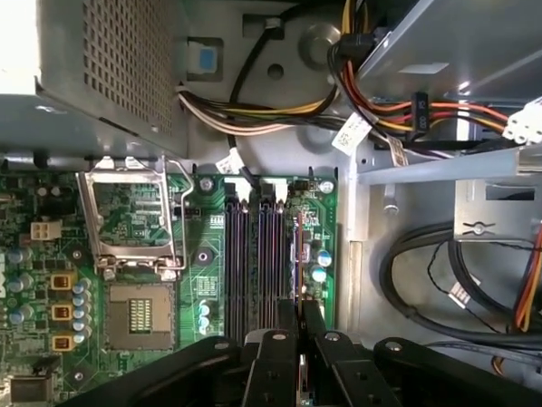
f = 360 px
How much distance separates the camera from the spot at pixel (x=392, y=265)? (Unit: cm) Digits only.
23.6

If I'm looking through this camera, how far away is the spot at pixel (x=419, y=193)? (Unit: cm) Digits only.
23.2

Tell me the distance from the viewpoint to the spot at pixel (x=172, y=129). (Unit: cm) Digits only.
18.4

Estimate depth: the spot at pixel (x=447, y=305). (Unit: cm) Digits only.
23.5

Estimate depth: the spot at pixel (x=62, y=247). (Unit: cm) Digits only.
21.1

